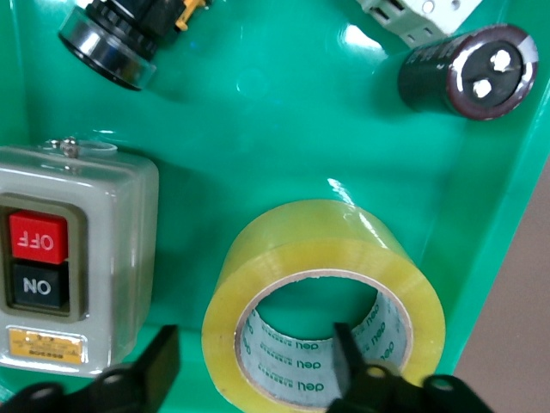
I need the approach-axis distance from the fingertips to the green tray located at (258, 129). (Unit: meters) Reply in plain English.
=> Close to 0.007 metres.
alignment move for the green tray located at (258, 129) in meters? Reply in plain English.
=> Translate 0.001 metres to the right and 0.101 metres up.
